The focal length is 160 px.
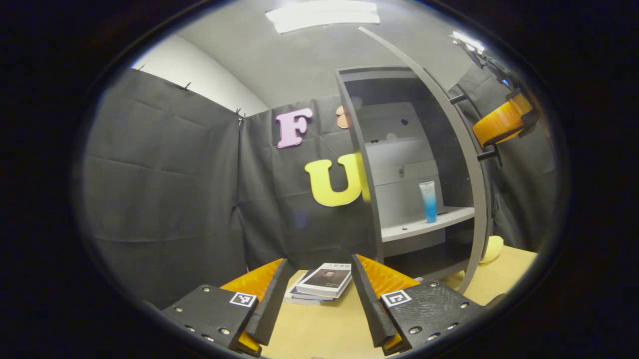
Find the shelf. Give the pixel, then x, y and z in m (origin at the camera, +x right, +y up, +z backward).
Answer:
[424, 227], at (0.301, -0.148, -0.361)

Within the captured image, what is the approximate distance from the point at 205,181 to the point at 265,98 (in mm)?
2242

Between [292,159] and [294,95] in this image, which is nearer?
[292,159]

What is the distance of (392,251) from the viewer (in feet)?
1.91

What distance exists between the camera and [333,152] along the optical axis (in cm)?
98.9

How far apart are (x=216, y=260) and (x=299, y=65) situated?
2.55 metres

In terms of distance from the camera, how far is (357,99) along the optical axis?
65.1 centimetres

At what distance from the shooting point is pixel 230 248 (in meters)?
0.81

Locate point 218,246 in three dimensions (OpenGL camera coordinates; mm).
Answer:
(-590, -440, -734)

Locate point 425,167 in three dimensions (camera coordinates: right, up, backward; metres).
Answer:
(0.502, 0.071, -0.627)

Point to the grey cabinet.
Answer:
(359,149)

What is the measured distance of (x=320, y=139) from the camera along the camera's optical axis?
1.03m

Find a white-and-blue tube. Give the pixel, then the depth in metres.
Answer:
(428, 201), 0.394 metres

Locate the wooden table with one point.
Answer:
[324,329]

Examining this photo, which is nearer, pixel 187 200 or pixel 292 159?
pixel 187 200

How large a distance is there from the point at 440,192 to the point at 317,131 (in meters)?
0.87

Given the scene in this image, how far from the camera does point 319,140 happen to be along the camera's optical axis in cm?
103.2

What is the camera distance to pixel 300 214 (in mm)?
960

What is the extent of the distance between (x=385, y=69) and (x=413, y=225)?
0.67 m

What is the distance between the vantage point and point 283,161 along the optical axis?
3.441ft
